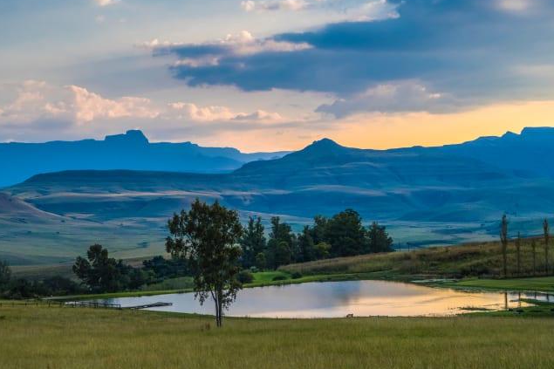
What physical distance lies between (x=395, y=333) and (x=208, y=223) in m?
21.6

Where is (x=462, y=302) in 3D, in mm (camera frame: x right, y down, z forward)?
(22756, 14442, 78414)

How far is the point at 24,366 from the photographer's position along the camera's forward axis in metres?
24.7

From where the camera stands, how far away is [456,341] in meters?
28.7

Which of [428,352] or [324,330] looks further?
[324,330]

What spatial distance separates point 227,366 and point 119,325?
36857mm

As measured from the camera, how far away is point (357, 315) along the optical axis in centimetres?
7299

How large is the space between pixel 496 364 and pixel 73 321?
49.7 metres

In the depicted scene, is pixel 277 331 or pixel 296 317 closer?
pixel 277 331

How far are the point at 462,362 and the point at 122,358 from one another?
1366 centimetres

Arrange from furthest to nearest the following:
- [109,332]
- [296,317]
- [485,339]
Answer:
[296,317]
[109,332]
[485,339]

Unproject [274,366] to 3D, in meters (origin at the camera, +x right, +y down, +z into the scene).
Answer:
(-0.08, 5.77, 20.18)

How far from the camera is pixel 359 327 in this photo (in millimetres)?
39130

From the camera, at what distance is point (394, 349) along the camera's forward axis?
25.5 m

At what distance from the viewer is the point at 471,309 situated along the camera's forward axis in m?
68.5

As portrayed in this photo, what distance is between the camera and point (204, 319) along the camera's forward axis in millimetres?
68264

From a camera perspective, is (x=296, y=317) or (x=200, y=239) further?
(x=296, y=317)

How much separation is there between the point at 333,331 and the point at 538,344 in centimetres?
1360

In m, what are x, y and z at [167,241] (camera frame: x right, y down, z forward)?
(-8.78, 4.57, 51.19)

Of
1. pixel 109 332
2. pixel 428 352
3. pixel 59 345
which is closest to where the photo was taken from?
pixel 428 352

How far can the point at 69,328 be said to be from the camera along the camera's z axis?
52.1 meters

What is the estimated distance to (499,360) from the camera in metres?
19.8

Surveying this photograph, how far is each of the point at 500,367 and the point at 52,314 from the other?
59.0 metres
